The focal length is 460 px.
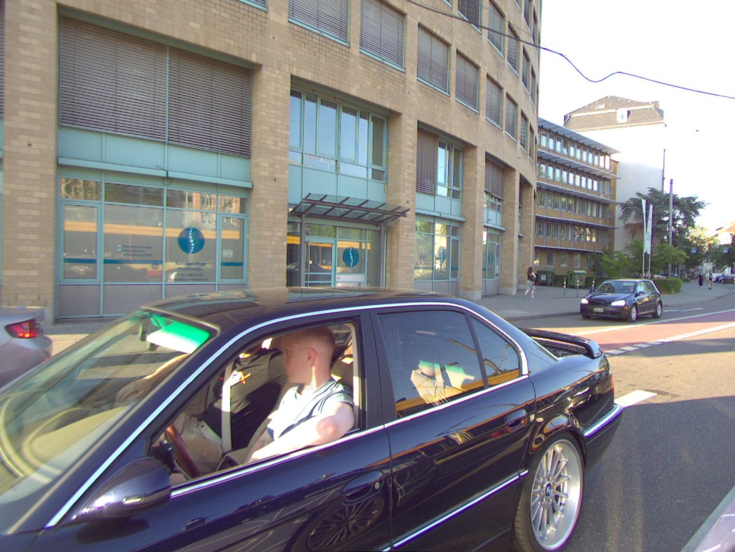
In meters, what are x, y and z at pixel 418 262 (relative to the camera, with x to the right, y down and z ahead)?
(2.11, -0.53, 18.49)

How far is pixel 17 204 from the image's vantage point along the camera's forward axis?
995cm

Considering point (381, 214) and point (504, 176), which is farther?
point (504, 176)

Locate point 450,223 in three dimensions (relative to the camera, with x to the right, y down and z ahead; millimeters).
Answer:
(3750, -2256, 20330)

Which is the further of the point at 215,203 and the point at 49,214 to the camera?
the point at 215,203

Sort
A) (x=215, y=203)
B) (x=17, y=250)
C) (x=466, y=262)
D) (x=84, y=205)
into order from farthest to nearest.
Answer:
(x=466, y=262), (x=215, y=203), (x=84, y=205), (x=17, y=250)

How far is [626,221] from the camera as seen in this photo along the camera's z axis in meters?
59.7

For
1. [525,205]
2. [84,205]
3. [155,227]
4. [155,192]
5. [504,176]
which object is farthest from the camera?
[525,205]

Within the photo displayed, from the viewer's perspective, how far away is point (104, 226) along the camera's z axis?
1150cm

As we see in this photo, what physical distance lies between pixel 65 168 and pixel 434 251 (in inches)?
514

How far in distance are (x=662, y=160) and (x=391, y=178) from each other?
56.4 m

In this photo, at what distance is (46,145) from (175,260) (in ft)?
12.2

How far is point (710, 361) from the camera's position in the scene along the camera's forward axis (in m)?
7.69

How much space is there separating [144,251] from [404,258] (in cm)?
852

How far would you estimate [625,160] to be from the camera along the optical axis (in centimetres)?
5963

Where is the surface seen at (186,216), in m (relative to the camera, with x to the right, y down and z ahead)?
(-4.89, -1.55, 12.52)

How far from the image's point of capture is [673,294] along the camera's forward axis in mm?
30679

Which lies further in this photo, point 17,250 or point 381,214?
point 381,214

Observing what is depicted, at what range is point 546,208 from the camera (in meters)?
48.0

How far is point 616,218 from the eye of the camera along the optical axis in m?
59.8

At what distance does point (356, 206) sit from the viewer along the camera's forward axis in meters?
14.5

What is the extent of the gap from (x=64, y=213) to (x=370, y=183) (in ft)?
30.3

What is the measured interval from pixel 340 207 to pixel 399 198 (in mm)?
2363
